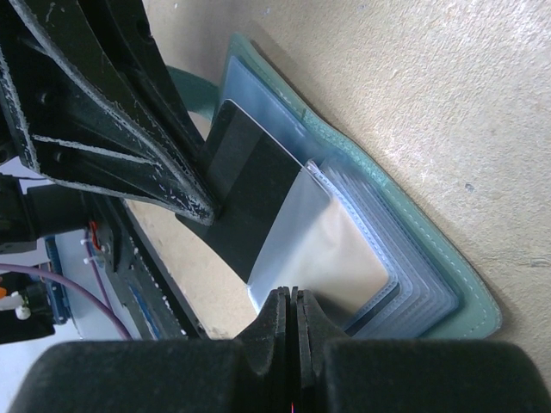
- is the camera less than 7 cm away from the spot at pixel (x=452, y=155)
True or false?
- False.
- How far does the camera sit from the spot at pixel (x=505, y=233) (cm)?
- 10.4 cm, roughly.
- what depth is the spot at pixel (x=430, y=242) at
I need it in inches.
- Roughly 4.7 in from the viewpoint.
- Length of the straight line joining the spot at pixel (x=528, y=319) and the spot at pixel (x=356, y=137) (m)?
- Close to 0.082 m.
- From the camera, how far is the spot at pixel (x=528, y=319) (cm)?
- The depth is 10.4 cm.
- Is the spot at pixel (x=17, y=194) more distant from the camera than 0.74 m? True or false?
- False.
